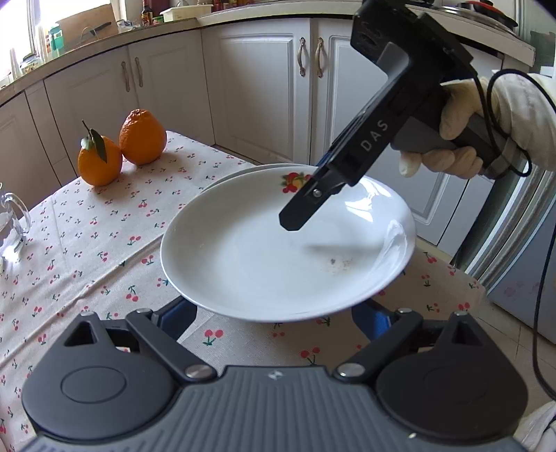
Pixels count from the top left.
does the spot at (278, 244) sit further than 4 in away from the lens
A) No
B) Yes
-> B) Yes
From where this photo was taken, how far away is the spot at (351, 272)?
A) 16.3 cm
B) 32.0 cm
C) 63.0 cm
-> A) 16.3 cm
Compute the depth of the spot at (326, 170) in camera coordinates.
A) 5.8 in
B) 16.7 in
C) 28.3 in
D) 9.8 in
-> A) 5.8 in
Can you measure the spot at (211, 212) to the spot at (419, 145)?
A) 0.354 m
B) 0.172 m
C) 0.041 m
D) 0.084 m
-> B) 0.172 m
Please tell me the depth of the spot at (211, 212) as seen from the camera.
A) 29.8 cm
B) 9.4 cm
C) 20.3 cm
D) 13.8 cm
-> C) 20.3 cm
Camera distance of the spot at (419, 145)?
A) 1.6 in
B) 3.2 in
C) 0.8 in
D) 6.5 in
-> D) 6.5 in
